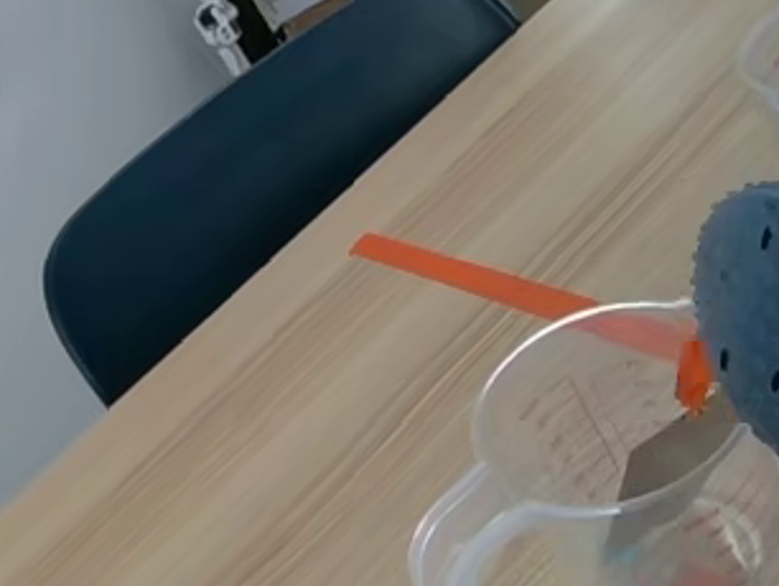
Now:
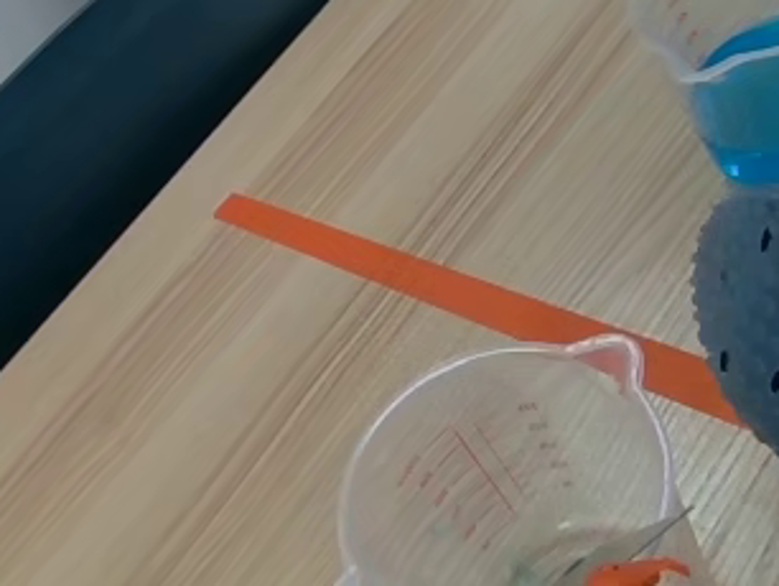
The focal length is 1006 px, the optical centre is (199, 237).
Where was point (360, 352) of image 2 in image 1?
[481, 357]
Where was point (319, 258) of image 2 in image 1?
[446, 284]
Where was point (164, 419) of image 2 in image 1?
[298, 410]
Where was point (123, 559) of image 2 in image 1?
[256, 519]
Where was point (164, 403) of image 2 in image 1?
[298, 398]
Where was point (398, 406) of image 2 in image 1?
[524, 350]
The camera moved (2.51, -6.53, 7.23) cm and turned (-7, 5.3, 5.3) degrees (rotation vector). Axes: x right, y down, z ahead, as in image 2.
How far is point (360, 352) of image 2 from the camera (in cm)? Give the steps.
Match in image 1: (481, 357)
Lens distortion: small
Without the rotation = (481, 357) rotated by (7, -5.3, -5.3) degrees = (386, 211)
Shift in y = 211 - 352 = -141 px
Pixels from centre = 211 - 237 = -26 px
Depth = (focal length * move down - pixels from centre * move ahead) / shift = (1006 * (-6.53) - (-26) * 7.23) / (-141) = (-6569.18 - (-187.98)) / (-141) = -6381.2 / (-141) = 45.3 cm
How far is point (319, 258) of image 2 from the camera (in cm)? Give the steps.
Match in image 1: (446, 284)
Lens distortion: small
Without the rotation = (446, 284) rotated by (7, -5.3, -5.3) degrees = (347, 143)
Shift in y = 143 - 258 = -115 px
Pixels from centre = 143 - 237 = -94 px
Depth = (focal length * move down - pixels from centre * move ahead) / shift = (1006 * (-6.53) - (-94) * 7.23) / (-115) = (-6569.18 - (-679.62)) / (-115) = -5889.56 / (-115) = 51.2 cm
